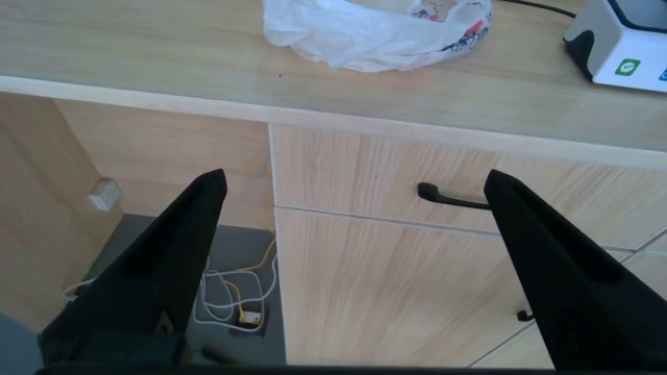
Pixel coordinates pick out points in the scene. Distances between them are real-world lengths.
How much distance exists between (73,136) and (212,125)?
1.458 feet

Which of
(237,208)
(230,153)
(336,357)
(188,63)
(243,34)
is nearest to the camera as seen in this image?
(188,63)

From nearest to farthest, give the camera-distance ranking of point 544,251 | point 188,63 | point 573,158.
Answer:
point 544,251
point 573,158
point 188,63

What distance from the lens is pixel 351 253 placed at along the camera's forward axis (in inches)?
19.95

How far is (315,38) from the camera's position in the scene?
0.307m

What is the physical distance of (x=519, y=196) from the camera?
113 mm

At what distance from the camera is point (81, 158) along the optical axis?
42.49 inches

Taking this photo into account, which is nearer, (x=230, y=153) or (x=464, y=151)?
(x=464, y=151)

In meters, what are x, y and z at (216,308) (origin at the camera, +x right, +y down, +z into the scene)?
(-0.395, 0.393, 1.164)

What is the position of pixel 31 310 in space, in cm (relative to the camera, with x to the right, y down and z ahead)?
(-91.2, 35.8, 103.8)

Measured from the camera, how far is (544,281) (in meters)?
0.095

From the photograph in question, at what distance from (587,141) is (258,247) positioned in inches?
44.63

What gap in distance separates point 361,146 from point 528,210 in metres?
0.252

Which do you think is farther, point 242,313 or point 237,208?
point 237,208

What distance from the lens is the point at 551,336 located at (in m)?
0.092

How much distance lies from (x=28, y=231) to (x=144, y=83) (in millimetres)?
943

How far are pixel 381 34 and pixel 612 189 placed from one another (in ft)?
0.967

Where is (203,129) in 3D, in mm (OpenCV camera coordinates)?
(-372, -183, 991)

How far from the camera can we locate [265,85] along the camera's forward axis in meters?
0.346

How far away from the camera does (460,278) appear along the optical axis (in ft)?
1.747

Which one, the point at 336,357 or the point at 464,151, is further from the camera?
the point at 336,357

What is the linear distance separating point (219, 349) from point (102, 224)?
0.615m

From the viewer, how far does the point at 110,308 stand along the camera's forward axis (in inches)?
2.74
